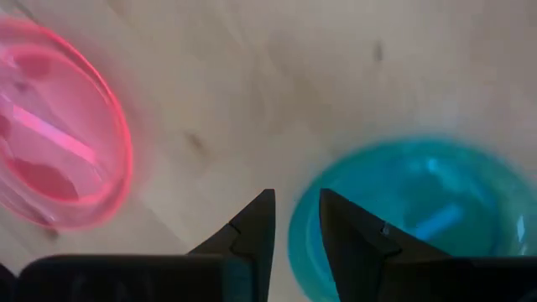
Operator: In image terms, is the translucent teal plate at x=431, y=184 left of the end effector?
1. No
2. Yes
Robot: 1
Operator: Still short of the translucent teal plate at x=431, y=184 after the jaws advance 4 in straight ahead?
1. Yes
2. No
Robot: 2
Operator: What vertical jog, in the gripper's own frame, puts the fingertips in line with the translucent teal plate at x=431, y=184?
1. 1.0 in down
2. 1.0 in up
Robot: 1
